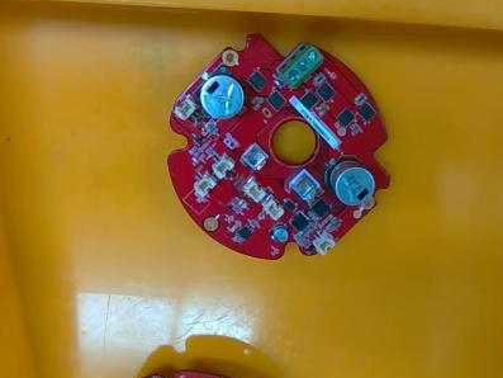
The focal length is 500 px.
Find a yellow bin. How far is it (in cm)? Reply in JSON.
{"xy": [478, 4], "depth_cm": 13.5}
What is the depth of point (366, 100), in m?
0.208
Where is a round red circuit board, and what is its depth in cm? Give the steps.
Location: (233, 179)
Opposite edges: (200, 226), (353, 73)
Span in pixels = sqrt((353 - 200)**2 + (226 - 73)**2) = 216 px
Actual span ~ 9.1 cm
Depth = focal length * actual span / span in pixels = 500 * 9.1 / 216 = 21.1 cm
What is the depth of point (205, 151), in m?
0.207
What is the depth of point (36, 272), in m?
0.247
